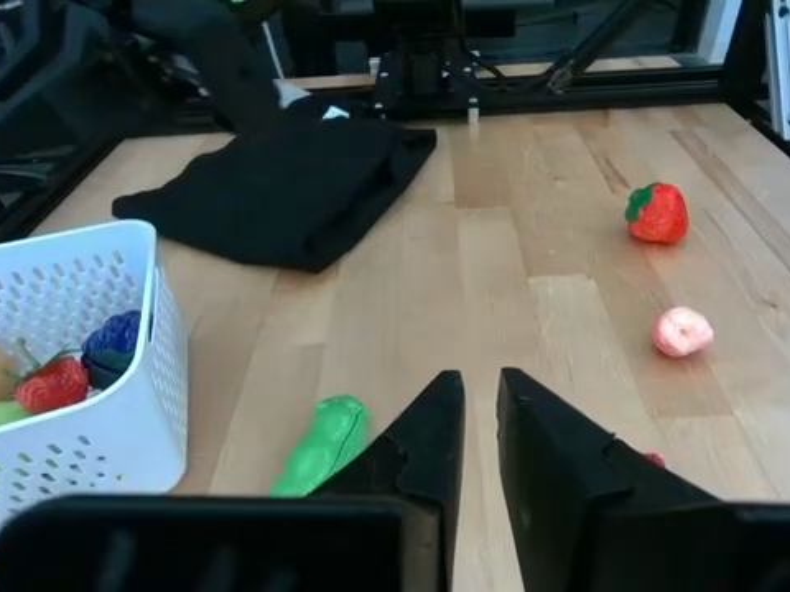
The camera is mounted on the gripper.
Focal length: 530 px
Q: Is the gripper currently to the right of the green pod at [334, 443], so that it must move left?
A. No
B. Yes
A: B
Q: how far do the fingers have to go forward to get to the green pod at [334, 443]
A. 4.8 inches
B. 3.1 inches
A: A
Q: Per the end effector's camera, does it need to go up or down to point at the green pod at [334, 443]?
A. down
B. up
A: A
